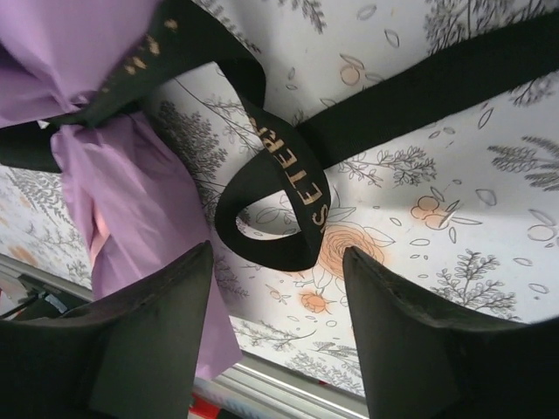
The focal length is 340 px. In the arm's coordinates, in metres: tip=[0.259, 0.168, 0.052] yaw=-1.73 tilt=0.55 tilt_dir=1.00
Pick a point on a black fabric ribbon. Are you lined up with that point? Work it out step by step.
Black fabric ribbon: at (486, 65)
Going straight down, the gripper lands at: (314, 205)
Error right in the image ≈ 0.055 m
Error up in the image ≈ 0.077 m
Image right, in the arm's axes = (cos(yaw), sin(yaw)) = (cos(-1.73), sin(-1.73)) = (-0.159, -0.987)
Image up, in the arm's axes = (-sin(yaw), cos(yaw)) = (0.987, -0.159)
Move = error right × image right + error up × image up = 0.055 × (-0.159, -0.987) + 0.077 × (0.987, -0.159) = (0.067, -0.067) m
Goal = tip + move = (0.259, 0.168) + (0.067, -0.067) = (0.326, 0.101) m
Length of the move = √(0.067² + (-0.067)²) = 0.095 m
Lined up (within 0.02 m)? 0.095 ≥ 0.02, so no
